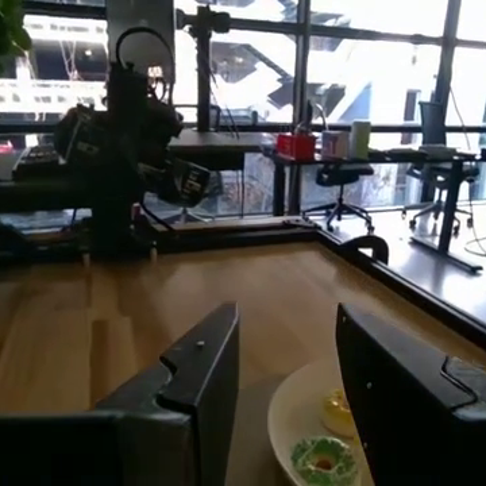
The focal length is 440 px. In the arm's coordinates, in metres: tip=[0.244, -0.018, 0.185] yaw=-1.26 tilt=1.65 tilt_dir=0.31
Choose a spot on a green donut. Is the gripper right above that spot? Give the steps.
Green donut: at (324, 459)
Where the gripper would land: below the picture
Error right in the picture ~ 0.038 m
Error up in the picture ~ 0.148 m
Picture right, in the arm's axes = (cos(yaw), sin(yaw)) = (cos(-1.26), sin(-1.26)) = (0.306, -0.952)
Picture up, in the arm's axes = (-sin(yaw), cos(yaw)) = (0.952, 0.306)
Move = error right * picture right + error up * picture up = 0.038 * (0.306, -0.952) + 0.148 * (0.952, 0.306) = (0.153, 0.009) m
Target = tip + move = (0.244, -0.018) + (0.153, 0.009) = (0.397, -0.009) m
Length of the move = sqrt(0.153**2 + 0.009**2) = 0.153 m
Lined up (within 0.02 m)? 0.153 >= 0.02, so no
